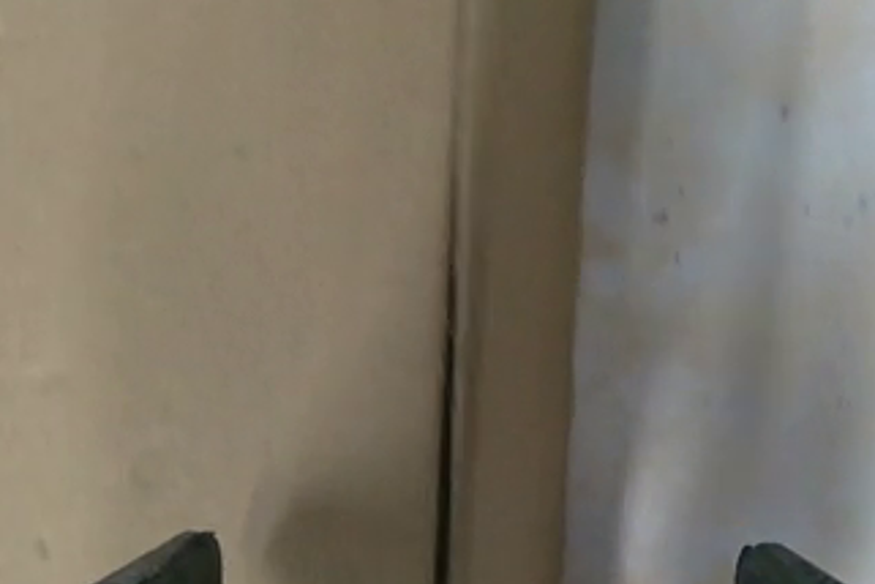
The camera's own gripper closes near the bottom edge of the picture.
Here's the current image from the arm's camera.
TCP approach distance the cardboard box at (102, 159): 5.6 centimeters
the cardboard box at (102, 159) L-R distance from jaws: left: 5.6 centimeters
